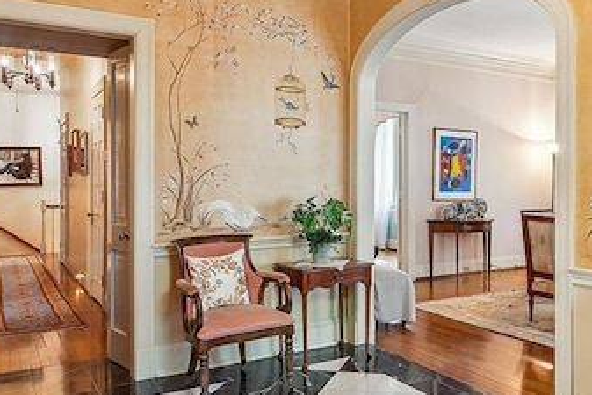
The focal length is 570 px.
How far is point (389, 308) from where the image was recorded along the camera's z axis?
4.92m

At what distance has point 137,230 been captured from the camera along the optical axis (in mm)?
3940

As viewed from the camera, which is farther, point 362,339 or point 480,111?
point 480,111

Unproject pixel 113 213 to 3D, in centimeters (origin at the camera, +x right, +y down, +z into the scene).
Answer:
(-128, 11, 441)

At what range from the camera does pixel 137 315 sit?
394 cm

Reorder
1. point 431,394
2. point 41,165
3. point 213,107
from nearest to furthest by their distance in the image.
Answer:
point 431,394, point 213,107, point 41,165

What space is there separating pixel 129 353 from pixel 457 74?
5265 mm

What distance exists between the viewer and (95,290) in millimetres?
6577

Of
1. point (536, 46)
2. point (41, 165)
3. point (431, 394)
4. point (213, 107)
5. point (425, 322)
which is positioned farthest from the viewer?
point (41, 165)

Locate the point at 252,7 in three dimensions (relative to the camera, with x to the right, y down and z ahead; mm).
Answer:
(-293, -1366, 4203)

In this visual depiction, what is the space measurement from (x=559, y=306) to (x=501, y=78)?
5.65 metres

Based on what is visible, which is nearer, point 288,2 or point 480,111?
point 288,2

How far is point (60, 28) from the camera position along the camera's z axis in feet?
12.4

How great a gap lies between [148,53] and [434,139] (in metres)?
4.24

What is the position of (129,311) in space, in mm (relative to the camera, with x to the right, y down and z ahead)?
(-1078, 760, 4078)

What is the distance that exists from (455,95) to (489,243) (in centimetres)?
200

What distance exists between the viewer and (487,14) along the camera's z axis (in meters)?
5.62

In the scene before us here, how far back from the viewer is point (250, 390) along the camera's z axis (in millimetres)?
3581

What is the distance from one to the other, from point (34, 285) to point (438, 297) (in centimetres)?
491

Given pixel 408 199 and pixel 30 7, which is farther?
pixel 408 199

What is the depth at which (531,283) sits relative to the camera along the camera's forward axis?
4.76 metres

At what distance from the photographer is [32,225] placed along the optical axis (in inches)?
454

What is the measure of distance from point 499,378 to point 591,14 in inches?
89.0
